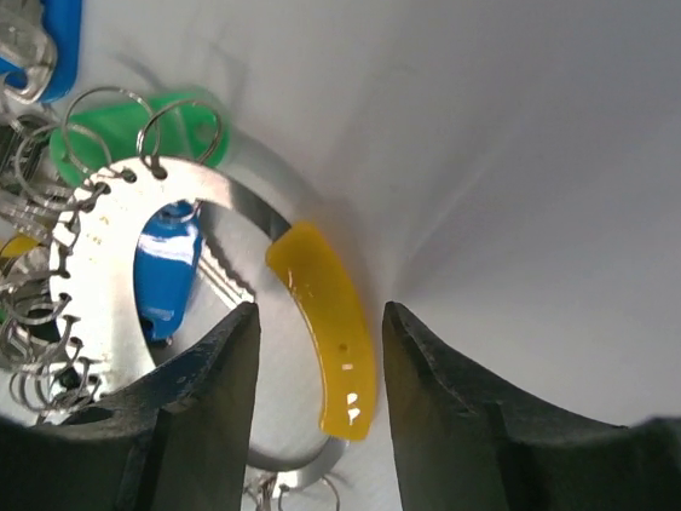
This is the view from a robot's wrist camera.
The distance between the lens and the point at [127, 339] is 16.3 centimeters.
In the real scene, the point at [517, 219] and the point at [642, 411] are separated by 8.2 centimeters, point to point.
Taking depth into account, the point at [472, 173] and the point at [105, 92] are 9.8 centimeters apart.
